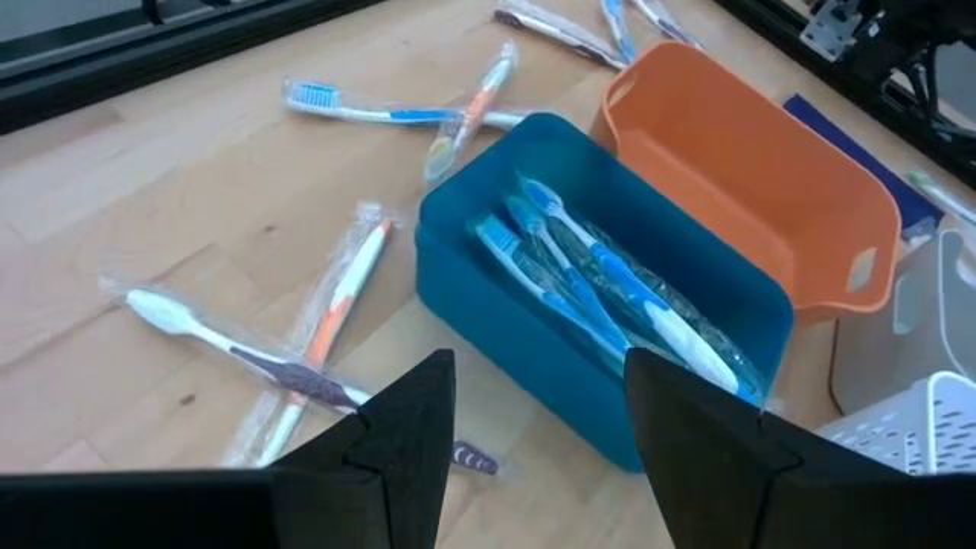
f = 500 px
Prompt: How much farther forward along the approach axis is the orange tray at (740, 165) than the fingertips, in cm? No need to be exact.
Response: 30 centimeters forward.

Prompt: what sideways move puts the gripper in line with the orange tray, in cm? No need to be exact.
Response: Should be 18 centimeters to the right.

Prompt: How far in front of the tool tip does the blue-and-white toothbrush at (523, 212) sit along the gripper's pointing direction, ignoring sideways offset, in cm? No need to be exact.
Response: The blue-and-white toothbrush at (523, 212): 20 centimeters.

